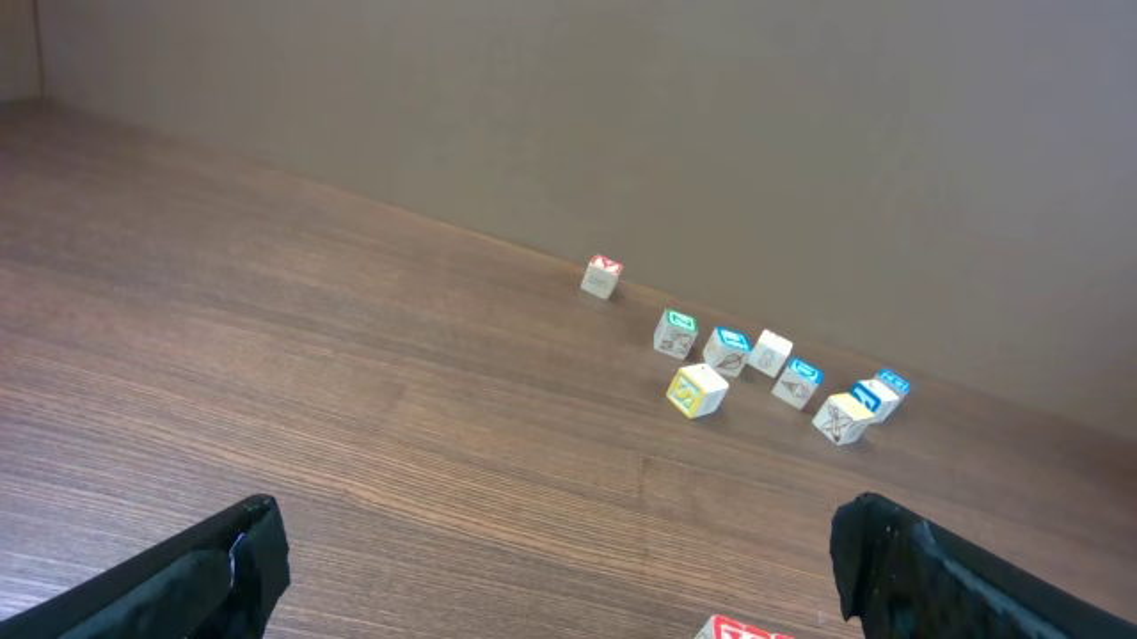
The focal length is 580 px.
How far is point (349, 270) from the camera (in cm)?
46.7
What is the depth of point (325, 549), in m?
0.260
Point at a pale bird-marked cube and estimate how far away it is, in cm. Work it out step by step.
Pixel: (697, 391)
Edge pixels: (678, 370), (715, 407)
Apparent size = sqrt((715 - 678)^2 + (407 - 370)^2) = 52 px
Actual size ≈ 3.9 cm
Distance = focal length * actual size / apparent size = 580 * 3.9 / 52 = 43.5 cm
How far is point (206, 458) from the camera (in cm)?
28.0
